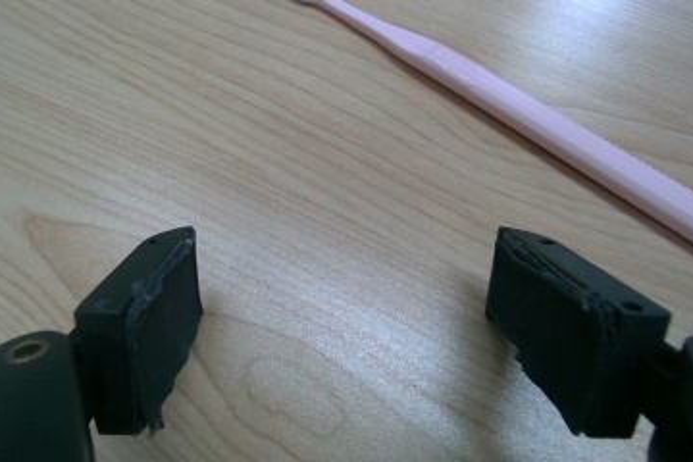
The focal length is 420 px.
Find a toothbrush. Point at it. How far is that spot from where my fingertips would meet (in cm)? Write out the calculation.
Where the fingertips would meet: at (340, 262), depth ≈ 11.2 cm
Toothbrush: at (678, 206), depth ≈ 11.3 cm
Ahead = object depth - fingertip depth = 11.3 - 11.2 = 0.1 cm
Right of the fingertips ≈ 9.3 cm
Down from the fingertips ≈ -1.5 cm
Distance = √(ahead² + right² + down²) = √(0.1² + 9.3² + (-1.5)²) = 9.4 cm
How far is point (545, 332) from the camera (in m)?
0.073
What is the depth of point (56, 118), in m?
0.137
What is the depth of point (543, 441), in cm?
9.0
